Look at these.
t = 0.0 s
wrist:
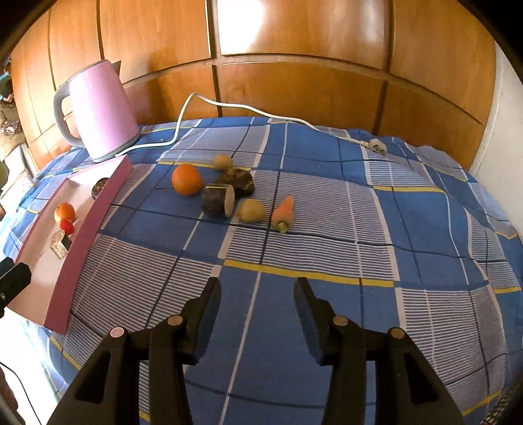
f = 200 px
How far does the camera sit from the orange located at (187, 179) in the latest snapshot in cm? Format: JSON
{"answer_cm": 22.6}
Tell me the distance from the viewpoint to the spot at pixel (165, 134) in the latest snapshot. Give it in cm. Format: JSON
{"answer_cm": 39.5}
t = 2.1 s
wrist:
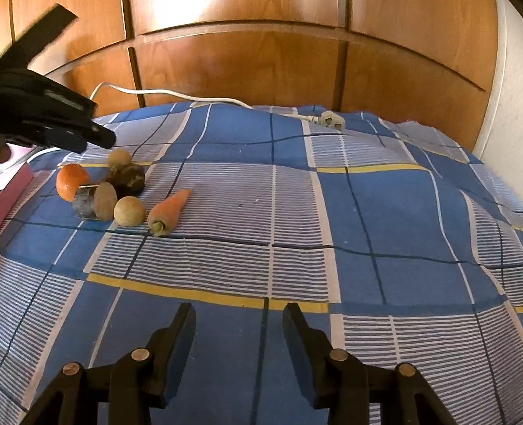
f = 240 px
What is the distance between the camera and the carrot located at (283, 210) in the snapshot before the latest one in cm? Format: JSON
{"answer_cm": 20.2}
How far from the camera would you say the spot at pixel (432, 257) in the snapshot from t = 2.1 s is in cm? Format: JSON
{"answer_cm": 16.6}
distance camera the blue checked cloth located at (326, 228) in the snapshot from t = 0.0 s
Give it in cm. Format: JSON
{"answer_cm": 20.6}
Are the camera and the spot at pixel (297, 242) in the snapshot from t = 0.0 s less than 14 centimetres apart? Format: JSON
{"answer": false}
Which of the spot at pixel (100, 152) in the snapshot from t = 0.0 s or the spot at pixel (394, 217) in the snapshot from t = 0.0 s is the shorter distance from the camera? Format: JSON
{"answer": "spot at pixel (394, 217) in the snapshot from t = 0.0 s"}
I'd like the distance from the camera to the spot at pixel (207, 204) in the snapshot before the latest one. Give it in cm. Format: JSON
{"answer_cm": 20.1}
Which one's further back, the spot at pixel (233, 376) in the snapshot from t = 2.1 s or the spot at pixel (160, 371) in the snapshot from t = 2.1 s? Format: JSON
{"answer": "spot at pixel (233, 376) in the snapshot from t = 2.1 s"}
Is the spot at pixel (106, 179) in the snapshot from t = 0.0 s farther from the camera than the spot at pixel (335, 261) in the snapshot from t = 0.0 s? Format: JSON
{"answer": true}
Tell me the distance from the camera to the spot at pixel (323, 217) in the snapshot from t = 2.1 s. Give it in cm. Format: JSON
{"answer_cm": 19.2}
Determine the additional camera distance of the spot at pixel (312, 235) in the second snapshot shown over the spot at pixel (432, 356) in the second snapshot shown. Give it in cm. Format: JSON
{"answer_cm": 7.5}
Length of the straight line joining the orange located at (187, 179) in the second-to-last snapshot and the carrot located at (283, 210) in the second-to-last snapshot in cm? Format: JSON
{"answer_cm": 12.0}
